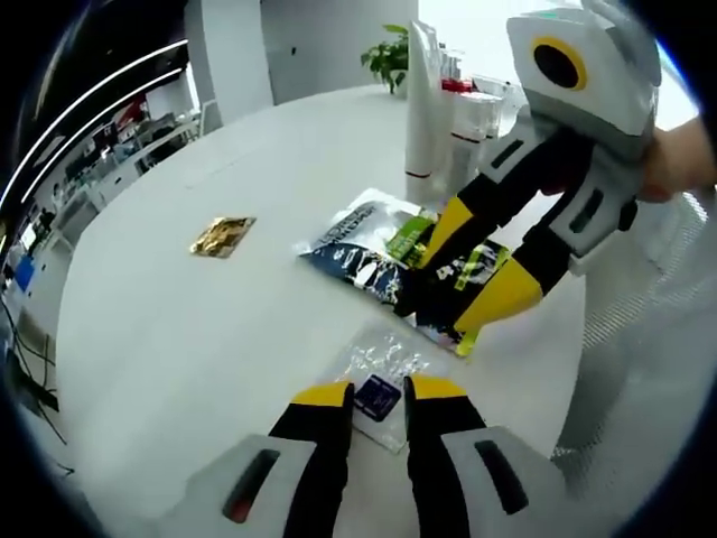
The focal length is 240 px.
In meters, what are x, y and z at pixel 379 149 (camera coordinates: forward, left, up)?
(0.355, -0.025, 0.195)

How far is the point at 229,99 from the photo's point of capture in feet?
5.85

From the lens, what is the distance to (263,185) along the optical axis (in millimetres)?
300

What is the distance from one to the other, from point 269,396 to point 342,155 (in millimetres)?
342

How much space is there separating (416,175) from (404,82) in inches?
31.90

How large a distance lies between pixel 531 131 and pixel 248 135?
2.251 ft

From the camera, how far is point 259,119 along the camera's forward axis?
701 millimetres

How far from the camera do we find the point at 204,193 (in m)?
0.32

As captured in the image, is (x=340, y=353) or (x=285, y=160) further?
(x=285, y=160)

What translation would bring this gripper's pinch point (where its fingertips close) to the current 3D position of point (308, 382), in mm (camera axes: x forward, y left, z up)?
(6, 31, -19)

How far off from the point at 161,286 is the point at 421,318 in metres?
0.26

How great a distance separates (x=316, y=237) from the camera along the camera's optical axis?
8.48 inches

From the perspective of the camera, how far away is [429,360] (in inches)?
5.33

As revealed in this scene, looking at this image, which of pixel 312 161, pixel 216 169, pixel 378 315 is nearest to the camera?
pixel 378 315

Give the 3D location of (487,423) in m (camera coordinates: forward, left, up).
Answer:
(0.104, -0.073, -0.091)

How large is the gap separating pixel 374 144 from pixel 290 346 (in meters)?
0.36

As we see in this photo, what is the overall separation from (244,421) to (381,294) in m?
0.13

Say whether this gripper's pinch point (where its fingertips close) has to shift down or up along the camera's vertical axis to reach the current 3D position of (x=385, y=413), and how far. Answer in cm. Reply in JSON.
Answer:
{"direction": "down", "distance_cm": 3.1}

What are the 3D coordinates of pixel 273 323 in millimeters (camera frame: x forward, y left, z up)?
(159, 64, -39)

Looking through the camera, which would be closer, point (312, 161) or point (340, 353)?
point (340, 353)

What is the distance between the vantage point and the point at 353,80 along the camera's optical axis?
83.68 inches

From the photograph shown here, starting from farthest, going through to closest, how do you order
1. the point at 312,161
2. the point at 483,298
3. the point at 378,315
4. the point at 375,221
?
the point at 312,161 → the point at 375,221 → the point at 378,315 → the point at 483,298

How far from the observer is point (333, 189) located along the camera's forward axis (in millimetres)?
272

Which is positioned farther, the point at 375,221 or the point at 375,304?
the point at 375,221

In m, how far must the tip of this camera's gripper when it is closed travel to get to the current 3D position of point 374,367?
0.02

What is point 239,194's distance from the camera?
29.1 cm

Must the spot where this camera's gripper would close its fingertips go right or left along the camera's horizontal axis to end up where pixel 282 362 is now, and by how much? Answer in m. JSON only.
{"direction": "left", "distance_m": 0.050}
